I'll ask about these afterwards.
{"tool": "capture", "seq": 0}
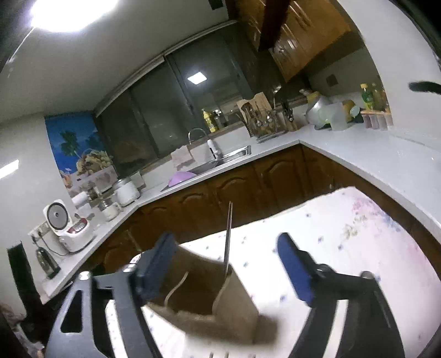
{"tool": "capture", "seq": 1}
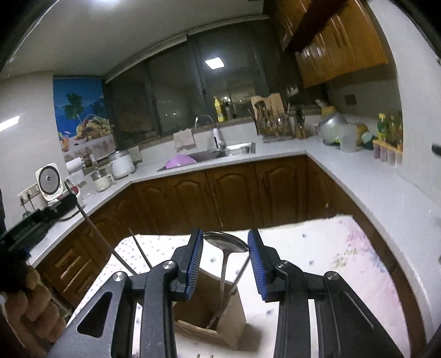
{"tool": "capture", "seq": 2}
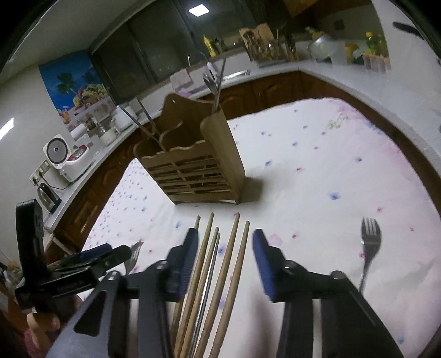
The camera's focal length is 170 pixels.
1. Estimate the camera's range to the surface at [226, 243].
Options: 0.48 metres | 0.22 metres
0.22 metres
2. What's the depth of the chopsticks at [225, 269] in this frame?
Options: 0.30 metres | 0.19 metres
0.19 metres
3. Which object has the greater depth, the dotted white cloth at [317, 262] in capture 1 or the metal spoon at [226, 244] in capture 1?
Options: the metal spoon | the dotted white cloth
the dotted white cloth
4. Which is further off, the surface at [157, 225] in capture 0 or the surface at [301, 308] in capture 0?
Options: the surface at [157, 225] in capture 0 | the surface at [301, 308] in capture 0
the surface at [157, 225] in capture 0
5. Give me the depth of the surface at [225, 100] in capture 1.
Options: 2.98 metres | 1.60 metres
1.60 metres
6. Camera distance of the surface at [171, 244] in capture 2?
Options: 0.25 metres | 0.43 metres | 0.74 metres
0.25 metres
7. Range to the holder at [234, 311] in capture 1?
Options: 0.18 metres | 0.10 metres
0.18 metres
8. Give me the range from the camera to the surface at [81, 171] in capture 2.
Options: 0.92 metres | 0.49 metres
0.92 metres
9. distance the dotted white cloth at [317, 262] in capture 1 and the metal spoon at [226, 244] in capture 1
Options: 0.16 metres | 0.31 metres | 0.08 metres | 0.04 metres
0.31 metres
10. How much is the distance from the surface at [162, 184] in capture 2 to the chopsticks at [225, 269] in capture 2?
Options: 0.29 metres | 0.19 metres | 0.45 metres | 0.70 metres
0.19 metres
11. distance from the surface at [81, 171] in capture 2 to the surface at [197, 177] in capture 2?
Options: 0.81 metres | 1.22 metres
1.22 metres
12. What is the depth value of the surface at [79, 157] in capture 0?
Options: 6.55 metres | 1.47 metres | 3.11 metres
1.47 metres
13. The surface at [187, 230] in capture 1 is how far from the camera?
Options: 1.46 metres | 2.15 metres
1.46 metres
